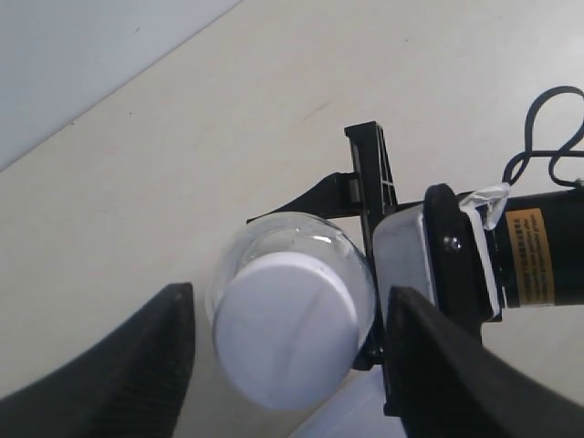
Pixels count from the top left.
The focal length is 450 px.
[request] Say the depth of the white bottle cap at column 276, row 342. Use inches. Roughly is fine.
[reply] 5 inches
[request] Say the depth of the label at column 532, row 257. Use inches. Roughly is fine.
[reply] 8 inches
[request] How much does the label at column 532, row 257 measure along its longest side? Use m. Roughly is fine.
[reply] 0.04 meters
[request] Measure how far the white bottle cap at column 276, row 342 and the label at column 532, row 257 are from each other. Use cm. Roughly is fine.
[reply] 14 centimeters
